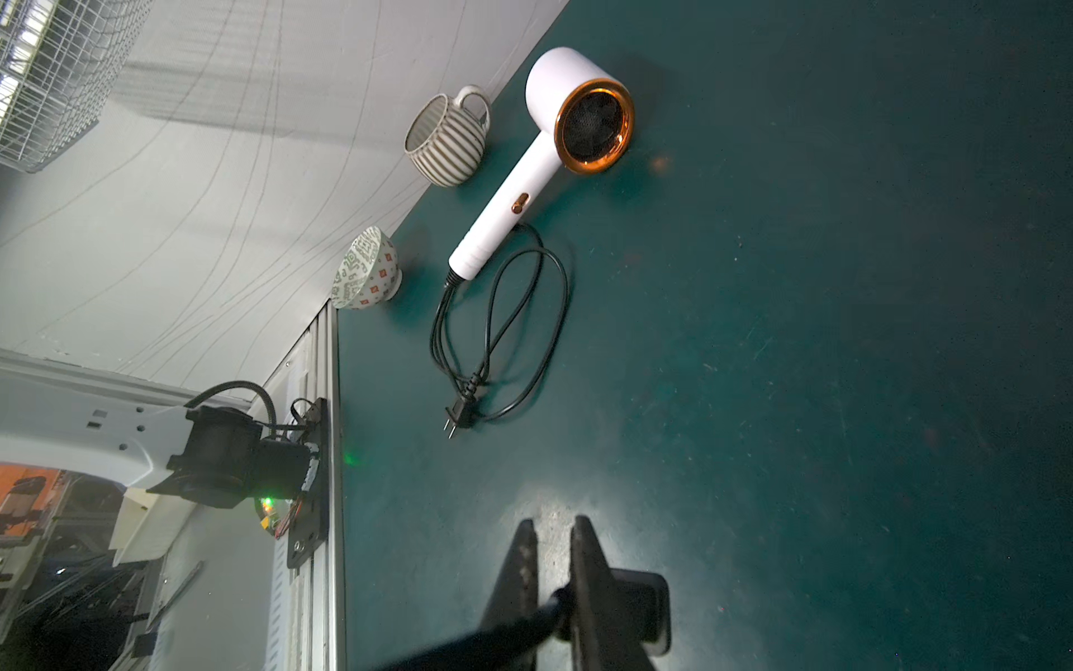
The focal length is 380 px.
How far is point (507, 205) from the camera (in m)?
0.403
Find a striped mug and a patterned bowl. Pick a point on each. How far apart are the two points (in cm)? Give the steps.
Striped mug: pixel (445, 138), depth ≈ 49.3 cm
Patterned bowl: pixel (374, 285), depth ≈ 50.8 cm
Difference across the image ≈ 20.3 cm
Depth difference = 50.8 - 49.3 = 1.5 cm
Total distance = √(difference across the image² + depth difference²) = √(20.3² + 1.5²) = 20.4 cm
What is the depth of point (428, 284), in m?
0.510
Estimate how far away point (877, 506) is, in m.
0.174
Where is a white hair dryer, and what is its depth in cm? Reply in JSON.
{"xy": [579, 103], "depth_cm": 33.6}
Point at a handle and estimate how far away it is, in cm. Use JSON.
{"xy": [467, 89], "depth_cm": 49.3}
